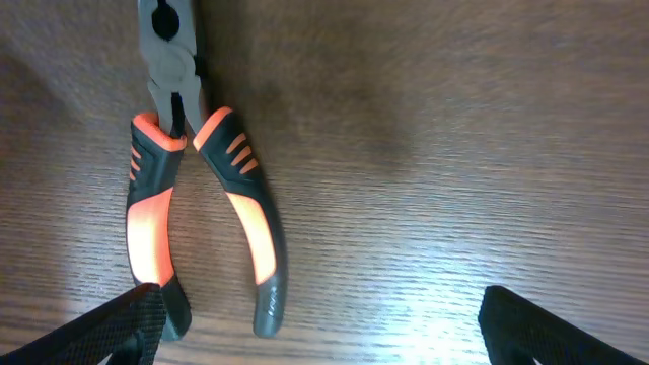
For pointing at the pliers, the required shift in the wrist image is up.
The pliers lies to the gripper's left.
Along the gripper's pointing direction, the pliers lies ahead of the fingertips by 4.4 centimetres.
